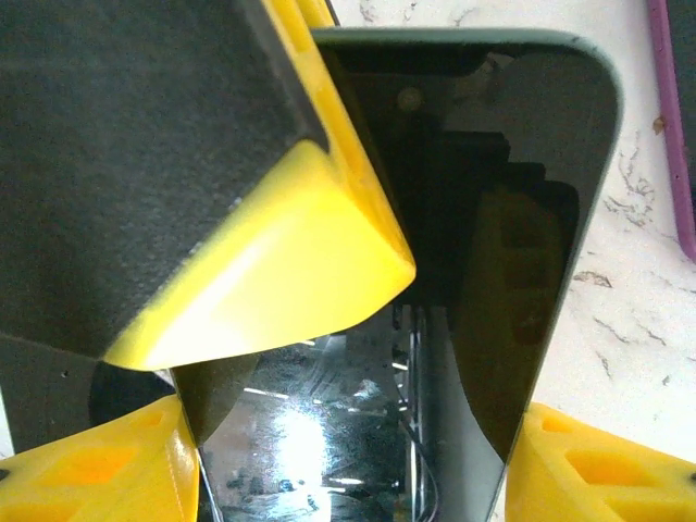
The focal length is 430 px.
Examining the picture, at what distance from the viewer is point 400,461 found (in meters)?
0.096

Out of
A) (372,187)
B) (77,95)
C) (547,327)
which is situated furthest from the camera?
(547,327)

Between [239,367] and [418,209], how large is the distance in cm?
4.6

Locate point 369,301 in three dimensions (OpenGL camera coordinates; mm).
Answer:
(3, -5, -55)

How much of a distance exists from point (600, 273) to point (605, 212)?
0.90 inches

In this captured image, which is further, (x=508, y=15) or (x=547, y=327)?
(x=508, y=15)

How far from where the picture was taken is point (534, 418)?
8.3 centimetres

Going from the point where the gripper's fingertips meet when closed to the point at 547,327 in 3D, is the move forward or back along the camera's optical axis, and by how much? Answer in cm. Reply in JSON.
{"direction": "back", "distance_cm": 2.0}

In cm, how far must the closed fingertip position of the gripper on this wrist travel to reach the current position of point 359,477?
1.5

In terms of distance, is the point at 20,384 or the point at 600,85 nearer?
the point at 600,85

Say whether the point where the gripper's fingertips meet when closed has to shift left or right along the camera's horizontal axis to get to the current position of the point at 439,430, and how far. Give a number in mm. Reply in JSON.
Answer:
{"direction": "right", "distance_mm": 19}

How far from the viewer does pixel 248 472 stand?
0.098 m

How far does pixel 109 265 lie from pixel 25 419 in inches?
6.59

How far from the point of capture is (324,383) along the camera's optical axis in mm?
87

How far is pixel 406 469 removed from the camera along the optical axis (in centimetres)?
9.7

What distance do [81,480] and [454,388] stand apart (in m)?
0.067

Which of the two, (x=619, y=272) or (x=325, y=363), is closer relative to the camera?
(x=325, y=363)

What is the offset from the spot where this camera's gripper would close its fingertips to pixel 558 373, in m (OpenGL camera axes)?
(0.080, -0.006, -0.069)

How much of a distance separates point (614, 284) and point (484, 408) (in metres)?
0.106

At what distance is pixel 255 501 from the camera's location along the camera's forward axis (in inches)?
4.01

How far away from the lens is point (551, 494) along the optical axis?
7.0cm

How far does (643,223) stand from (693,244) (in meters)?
0.017

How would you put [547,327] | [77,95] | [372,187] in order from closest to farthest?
[77,95] < [372,187] < [547,327]

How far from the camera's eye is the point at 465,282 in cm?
7.2

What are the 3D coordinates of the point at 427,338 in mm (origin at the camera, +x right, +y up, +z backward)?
(15, -14, -80)

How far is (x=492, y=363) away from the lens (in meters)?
0.080

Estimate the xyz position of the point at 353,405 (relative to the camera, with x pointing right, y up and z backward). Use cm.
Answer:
(0.1, -2.9, -8.9)
